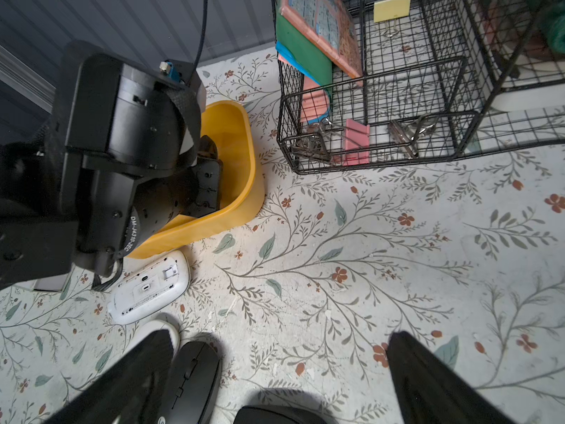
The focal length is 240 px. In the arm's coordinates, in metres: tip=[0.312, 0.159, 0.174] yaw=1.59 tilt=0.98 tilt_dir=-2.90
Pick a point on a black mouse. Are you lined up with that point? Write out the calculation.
Black mouse: pixel (189, 396)
Going straight down, the gripper lands at: (334, 341)
Gap right in the picture ≈ -0.140 m
Gap up in the picture ≈ -0.045 m
Picture right, in the arm's axes = (cos(yaw), sin(yaw)) = (cos(1.59), sin(1.59)) = (-0.019, 1.000)
Picture up, in the arm's axes = (-sin(yaw), cos(yaw)) = (-1.000, -0.019)
Move = gap right × picture right + gap up × picture up = -0.140 × (-0.019, 1.000) + (-0.045) × (-1.000, -0.019) = (0.048, -0.139) m
Target = tip + move = (0.312, 0.159) + (0.048, -0.139) = (0.360, 0.020) m
Distance to move = √(0.048² + (-0.139)²) = 0.147 m
Lined up (within 0.02 m)? 0.147 ≥ 0.02, so no
